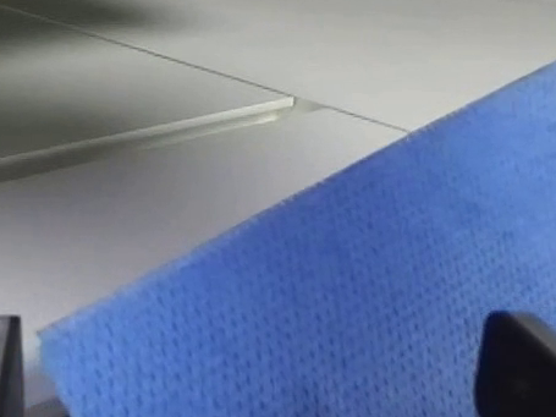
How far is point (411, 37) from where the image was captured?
739 mm

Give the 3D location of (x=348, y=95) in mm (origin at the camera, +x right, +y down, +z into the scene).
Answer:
(41, -71, 555)

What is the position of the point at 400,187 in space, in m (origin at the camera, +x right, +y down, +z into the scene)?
(0.036, -0.006, 0.274)

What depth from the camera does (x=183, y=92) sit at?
54.7cm

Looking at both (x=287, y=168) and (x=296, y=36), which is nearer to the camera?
(x=287, y=168)

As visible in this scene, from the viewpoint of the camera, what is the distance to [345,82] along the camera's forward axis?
0.59 m

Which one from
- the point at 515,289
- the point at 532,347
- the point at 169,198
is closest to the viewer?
the point at 532,347

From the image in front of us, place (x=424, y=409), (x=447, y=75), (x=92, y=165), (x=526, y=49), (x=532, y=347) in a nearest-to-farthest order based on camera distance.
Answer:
(x=532, y=347)
(x=424, y=409)
(x=92, y=165)
(x=447, y=75)
(x=526, y=49)

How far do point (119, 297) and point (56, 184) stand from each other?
0.20 m

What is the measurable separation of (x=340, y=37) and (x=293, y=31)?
0.04m

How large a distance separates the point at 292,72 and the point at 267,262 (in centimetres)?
39.7

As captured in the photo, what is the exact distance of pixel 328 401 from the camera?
22.5 cm

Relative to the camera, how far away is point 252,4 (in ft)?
2.85

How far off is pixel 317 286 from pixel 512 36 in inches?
22.87

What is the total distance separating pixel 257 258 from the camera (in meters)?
0.23

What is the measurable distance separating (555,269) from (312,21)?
0.53 metres

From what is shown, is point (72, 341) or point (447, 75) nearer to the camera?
point (72, 341)

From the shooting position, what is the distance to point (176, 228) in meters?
0.35

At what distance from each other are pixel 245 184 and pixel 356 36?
0.37m

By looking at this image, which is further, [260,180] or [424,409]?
[260,180]

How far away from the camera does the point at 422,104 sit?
54.5 cm

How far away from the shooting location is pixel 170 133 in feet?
1.56

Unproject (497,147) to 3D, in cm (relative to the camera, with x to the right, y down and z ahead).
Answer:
(7.1, -2.0, 31.0)
